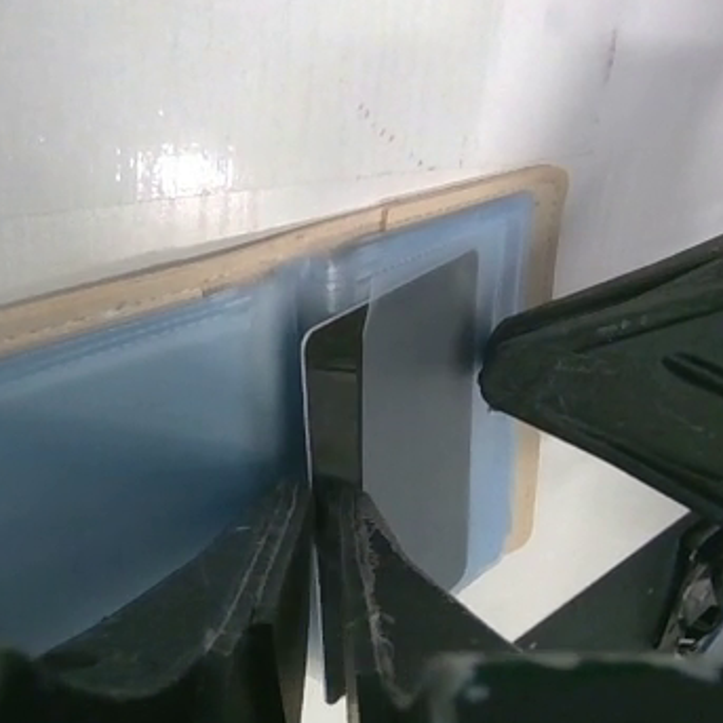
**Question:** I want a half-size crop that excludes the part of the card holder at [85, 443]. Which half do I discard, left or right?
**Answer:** left

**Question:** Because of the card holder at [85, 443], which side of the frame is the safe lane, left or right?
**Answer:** right

